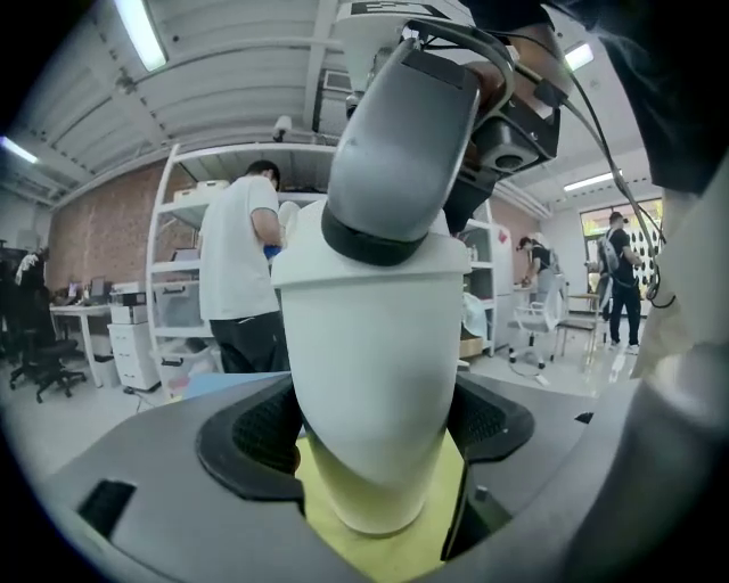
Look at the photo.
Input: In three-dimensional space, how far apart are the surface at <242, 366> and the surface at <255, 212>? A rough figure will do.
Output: 67 centimeters.
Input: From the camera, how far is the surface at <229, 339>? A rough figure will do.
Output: 60 centimeters.
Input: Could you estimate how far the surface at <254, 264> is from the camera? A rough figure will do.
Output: 64 centimeters.
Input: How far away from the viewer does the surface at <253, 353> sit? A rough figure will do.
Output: 62 centimeters.
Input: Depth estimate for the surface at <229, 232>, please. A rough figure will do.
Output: 58 centimeters.
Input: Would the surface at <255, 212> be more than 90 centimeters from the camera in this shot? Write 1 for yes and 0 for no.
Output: 0
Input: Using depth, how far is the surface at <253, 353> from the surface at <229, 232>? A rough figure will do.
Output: 52 centimeters.
